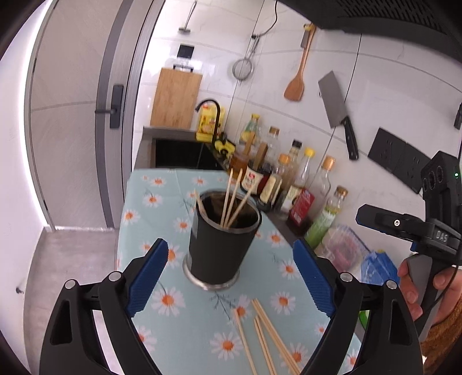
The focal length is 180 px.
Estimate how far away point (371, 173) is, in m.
0.35
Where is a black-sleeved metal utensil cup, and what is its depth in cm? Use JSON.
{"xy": [212, 262], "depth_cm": 27.2}
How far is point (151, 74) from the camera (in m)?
0.78
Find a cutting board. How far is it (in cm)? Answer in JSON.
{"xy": [175, 98], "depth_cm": 90.8}
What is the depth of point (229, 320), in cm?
26.3
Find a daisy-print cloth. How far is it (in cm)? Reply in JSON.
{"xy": [185, 326], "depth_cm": 23.3}
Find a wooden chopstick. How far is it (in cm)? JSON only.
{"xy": [236, 315], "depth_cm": 27.1}
